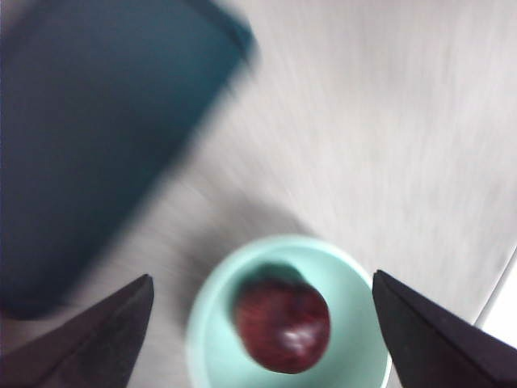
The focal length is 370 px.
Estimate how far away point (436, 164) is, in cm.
30.0
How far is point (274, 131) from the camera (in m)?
0.29
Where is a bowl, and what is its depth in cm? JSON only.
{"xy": [356, 360], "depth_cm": 24.4}
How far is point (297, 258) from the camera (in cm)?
26.1
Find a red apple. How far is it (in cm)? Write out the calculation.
Position in the image: (283, 318)
Edges: (235, 320), (330, 329)
Span in the image = sqrt((330 - 235)^2 + (329 - 320)^2) = 95 px
Real span ≈ 5.9 cm
Depth = focal length * real span / span in the image = 370 * 5.9 / 95 = 23.0 cm
